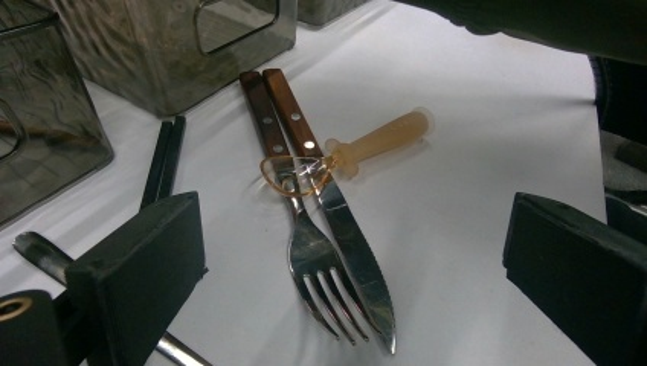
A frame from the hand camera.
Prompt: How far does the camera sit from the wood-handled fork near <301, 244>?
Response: From the lens, the wood-handled fork near <301, 244> is about 159 mm away.

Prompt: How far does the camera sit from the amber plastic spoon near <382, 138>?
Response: From the lens, the amber plastic spoon near <382, 138> is about 204 mm away.

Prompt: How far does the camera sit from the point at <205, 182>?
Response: From the lens, the point at <205, 182> is about 182 mm away.

